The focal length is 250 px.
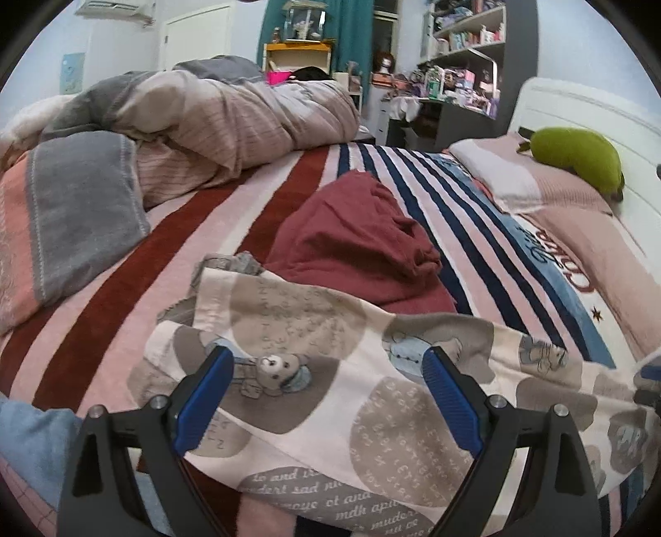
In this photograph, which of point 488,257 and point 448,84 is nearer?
point 488,257

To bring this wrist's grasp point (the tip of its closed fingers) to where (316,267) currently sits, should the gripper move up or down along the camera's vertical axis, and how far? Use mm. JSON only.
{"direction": "up", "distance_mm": 45}

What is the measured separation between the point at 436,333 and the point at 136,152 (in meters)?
0.515

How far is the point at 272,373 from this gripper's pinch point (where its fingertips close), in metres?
0.040

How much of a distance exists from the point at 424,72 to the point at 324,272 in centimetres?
270.6

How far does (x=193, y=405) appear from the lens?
68mm

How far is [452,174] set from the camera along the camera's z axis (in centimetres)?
71.0

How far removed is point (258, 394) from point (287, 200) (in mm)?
351

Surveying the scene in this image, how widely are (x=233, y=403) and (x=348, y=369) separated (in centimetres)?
7.5

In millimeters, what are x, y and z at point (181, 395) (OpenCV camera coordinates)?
(-51, 41, 70)

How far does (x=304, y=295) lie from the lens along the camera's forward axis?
0.204 metres

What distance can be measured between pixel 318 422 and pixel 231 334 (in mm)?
95

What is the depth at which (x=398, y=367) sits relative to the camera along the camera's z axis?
17.1 centimetres

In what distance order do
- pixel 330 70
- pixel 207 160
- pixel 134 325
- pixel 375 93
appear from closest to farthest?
1. pixel 134 325
2. pixel 207 160
3. pixel 330 70
4. pixel 375 93

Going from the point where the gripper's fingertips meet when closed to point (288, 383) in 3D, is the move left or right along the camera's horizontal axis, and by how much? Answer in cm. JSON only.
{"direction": "left", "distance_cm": 2.3}

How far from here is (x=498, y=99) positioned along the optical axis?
2.832 ft

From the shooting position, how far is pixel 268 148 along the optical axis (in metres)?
0.511

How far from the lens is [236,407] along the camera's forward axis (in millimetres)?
134

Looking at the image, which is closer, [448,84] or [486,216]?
[486,216]

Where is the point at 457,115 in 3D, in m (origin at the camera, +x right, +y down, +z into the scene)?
(0.646, -0.810, 0.949)

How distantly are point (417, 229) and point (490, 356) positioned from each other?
0.474 ft

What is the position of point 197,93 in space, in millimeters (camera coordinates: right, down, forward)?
(-238, -337, 324)

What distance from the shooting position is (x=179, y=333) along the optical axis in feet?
0.475

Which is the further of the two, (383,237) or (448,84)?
(448,84)

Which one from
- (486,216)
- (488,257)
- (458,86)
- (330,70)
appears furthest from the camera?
(330,70)

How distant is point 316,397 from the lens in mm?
139

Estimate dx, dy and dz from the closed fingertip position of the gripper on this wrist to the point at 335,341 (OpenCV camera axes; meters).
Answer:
(0.006, 0.014, 0.058)
